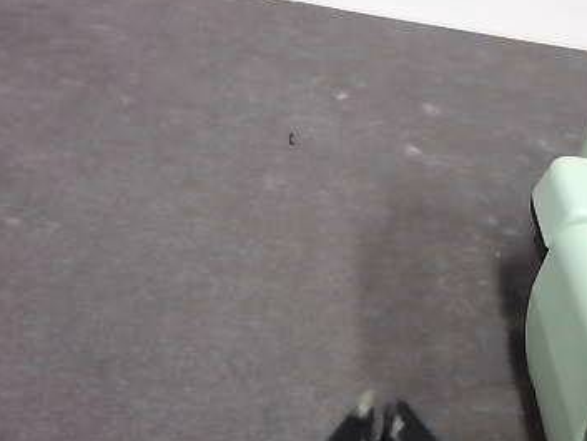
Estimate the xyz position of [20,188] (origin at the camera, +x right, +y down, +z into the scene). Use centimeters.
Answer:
(-12.8, -1.5, 37.9)

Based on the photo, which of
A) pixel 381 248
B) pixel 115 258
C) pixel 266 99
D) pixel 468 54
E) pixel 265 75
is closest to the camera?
pixel 115 258

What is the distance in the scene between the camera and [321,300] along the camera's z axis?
1.087 feet

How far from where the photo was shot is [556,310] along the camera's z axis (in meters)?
0.256

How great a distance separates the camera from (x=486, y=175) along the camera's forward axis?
0.452 m

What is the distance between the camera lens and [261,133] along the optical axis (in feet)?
1.508

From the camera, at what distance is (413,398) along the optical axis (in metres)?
0.286

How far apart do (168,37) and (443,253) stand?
0.300 metres

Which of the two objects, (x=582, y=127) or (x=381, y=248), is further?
(x=582, y=127)

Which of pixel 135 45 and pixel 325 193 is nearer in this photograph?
pixel 325 193

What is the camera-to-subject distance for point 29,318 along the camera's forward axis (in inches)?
11.95

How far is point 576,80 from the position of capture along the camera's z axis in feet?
2.009

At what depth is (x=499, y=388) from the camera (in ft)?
0.971

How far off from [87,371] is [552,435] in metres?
0.168

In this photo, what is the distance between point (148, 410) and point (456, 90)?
1.236ft

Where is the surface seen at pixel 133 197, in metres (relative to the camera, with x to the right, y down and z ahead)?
(-0.077, -0.011, 0.383)

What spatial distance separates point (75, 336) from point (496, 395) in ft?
0.539

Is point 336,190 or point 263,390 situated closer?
point 263,390

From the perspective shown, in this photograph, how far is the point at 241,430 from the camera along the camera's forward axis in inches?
10.48

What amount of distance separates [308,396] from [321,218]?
125 millimetres

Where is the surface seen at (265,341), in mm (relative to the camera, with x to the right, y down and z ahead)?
(-11, 49, 306)

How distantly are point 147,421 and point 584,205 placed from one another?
17.4 centimetres

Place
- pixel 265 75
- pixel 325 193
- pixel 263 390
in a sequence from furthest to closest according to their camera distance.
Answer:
pixel 265 75
pixel 325 193
pixel 263 390
